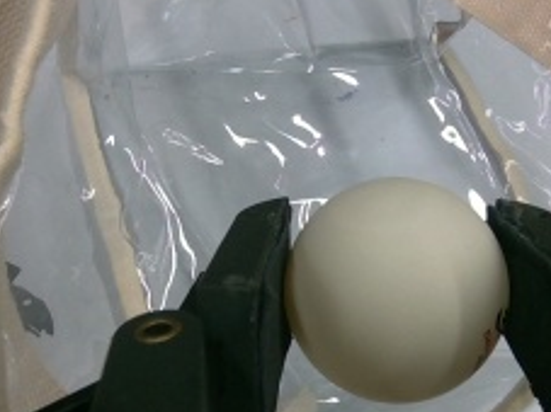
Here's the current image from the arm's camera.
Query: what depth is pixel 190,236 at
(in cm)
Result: 28.1 cm
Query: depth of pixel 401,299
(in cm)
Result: 7.9 cm
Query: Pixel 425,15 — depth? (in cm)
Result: 31.1 cm
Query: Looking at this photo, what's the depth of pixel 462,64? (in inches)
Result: 14.2 in
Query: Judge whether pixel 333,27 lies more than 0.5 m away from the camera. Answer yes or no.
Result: no
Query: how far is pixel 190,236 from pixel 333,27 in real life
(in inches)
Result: 6.7 in
